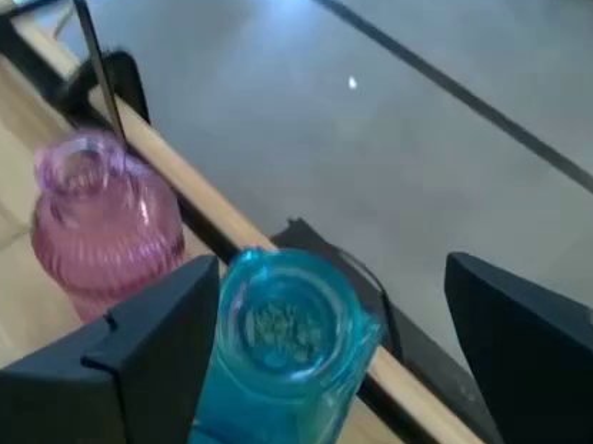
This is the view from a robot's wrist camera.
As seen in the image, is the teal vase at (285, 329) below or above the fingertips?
below
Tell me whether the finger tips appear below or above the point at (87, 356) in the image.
above
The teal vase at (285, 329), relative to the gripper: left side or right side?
left
